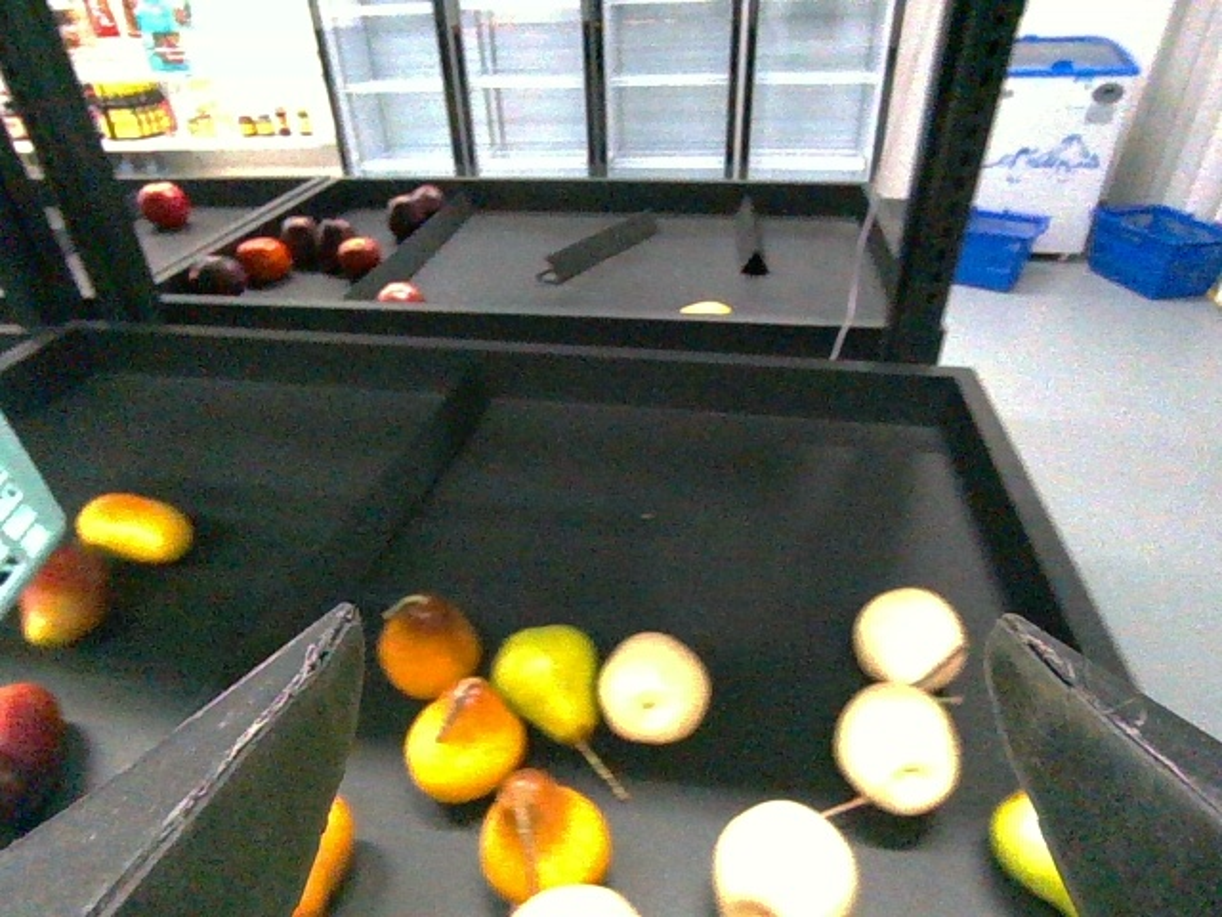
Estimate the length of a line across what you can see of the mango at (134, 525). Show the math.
Real size ≈ 6.6 cm
Edges: (128, 561), (141, 495)
Apparent size = √((141 − 128)² + (561 − 495)²) = 67 px
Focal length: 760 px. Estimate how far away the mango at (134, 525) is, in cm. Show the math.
Distance = focal length × real size / apparent size = 760 × 6.6 / 67 = 74.9 cm
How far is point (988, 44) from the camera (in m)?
0.723
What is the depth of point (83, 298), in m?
1.070
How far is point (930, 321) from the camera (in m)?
0.897
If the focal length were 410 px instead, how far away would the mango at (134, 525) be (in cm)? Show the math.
Distance = focal length × real size / apparent size = 410 × 6.6 / 67 = 40.4 cm
